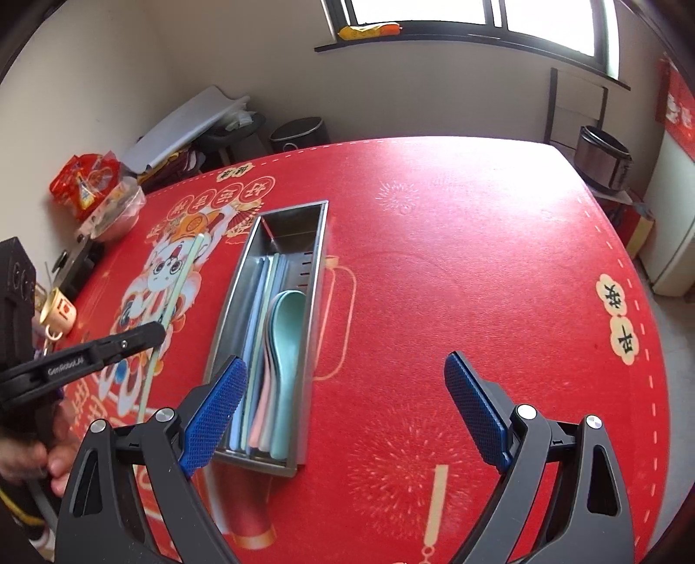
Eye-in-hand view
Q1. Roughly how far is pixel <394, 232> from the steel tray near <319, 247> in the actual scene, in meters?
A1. 0.100

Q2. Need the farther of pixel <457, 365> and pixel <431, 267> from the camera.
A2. pixel <431, 267>

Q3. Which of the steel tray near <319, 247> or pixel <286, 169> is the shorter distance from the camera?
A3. steel tray near <319, 247>

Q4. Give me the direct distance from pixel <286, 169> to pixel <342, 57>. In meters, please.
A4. 0.806

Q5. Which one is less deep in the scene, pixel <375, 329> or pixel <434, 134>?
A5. pixel <375, 329>

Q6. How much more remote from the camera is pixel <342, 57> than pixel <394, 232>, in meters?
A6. 0.493

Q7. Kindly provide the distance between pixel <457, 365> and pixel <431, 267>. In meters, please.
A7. 0.184

